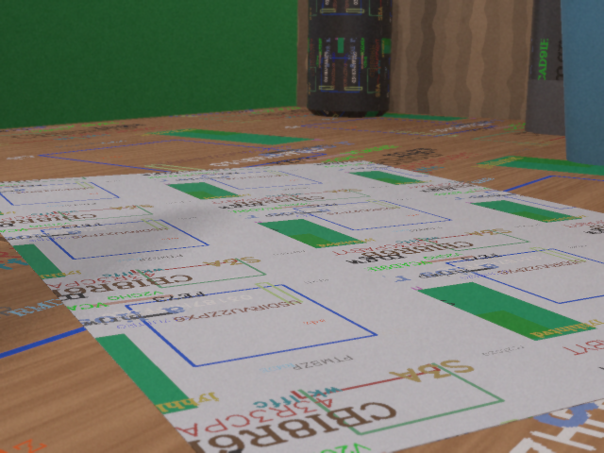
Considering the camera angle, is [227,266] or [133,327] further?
[227,266]

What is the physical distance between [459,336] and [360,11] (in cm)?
60.2

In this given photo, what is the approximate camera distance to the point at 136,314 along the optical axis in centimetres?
19.5

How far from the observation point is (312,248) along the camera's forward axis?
0.26m

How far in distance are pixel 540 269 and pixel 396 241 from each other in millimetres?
50

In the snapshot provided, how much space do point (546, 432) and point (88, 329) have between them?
0.321ft

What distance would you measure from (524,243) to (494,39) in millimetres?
565

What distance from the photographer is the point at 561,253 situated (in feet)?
0.85

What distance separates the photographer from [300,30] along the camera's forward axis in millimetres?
921

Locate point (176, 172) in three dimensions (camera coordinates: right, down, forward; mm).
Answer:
(-62, -27, 418)

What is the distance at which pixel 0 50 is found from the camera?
12.873 ft

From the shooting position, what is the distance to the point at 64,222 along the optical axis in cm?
29.6

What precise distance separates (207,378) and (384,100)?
2.110 ft

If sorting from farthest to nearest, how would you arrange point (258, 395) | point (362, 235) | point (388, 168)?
point (388, 168), point (362, 235), point (258, 395)

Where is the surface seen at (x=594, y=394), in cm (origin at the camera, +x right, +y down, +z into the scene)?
(5.2, 3.0, 15.2)

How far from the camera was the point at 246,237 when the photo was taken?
27.6 centimetres

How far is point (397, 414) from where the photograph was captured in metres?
0.14

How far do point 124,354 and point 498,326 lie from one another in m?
0.08

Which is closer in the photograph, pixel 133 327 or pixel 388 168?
pixel 133 327

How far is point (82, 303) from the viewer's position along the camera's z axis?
0.20 metres

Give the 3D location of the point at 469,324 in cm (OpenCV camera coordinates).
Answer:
(3.7, 2.2, 19.1)

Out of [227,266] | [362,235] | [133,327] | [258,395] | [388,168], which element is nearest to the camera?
[258,395]

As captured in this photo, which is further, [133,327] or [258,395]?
[133,327]
